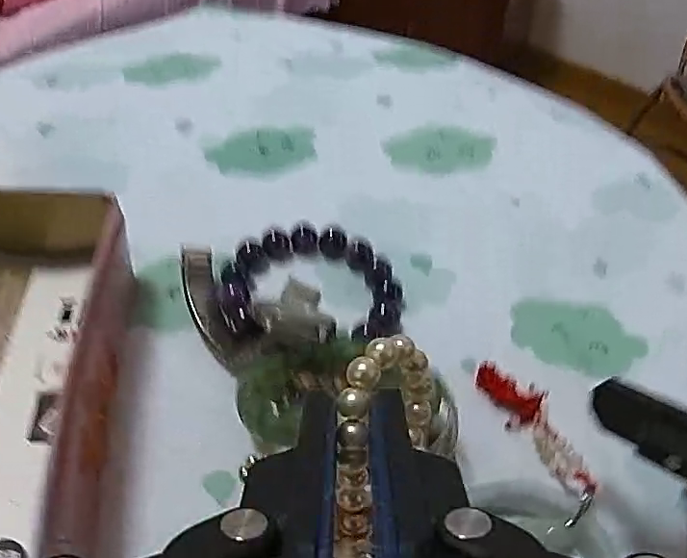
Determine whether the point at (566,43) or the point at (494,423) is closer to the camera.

point at (494,423)

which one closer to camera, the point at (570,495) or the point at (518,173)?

point at (570,495)

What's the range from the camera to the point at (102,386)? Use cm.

20.2

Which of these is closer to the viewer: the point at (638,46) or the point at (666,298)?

point at (666,298)

